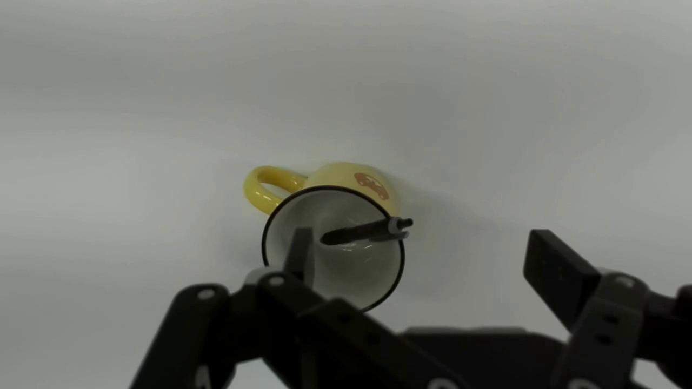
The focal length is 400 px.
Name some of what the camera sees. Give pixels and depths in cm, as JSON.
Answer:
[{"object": "pen", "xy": [363, 232], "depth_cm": 26.7}, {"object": "cup", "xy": [340, 176], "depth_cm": 27.9}]

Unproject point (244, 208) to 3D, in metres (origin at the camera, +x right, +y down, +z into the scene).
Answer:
(-0.092, 0.011, 0.352)

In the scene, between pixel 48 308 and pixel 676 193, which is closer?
pixel 676 193

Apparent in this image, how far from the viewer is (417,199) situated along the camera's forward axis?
1.084ft

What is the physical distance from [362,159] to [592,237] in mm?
198

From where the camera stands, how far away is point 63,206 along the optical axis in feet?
1.224

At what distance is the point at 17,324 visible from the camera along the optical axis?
43.4cm

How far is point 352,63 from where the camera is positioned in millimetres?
297

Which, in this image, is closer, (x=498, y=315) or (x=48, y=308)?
(x=498, y=315)

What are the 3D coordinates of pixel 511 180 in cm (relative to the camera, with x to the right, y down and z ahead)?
(13.0, -1.2, 31.6)

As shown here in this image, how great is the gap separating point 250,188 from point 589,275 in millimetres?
208

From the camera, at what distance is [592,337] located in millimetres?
85

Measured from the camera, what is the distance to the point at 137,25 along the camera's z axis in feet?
1.004

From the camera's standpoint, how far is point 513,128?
0.301 metres

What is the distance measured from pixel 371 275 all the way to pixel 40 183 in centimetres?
31.7

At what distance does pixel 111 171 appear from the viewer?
1.160 feet

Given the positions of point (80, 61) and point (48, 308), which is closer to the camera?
point (80, 61)

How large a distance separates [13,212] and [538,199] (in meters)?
0.478
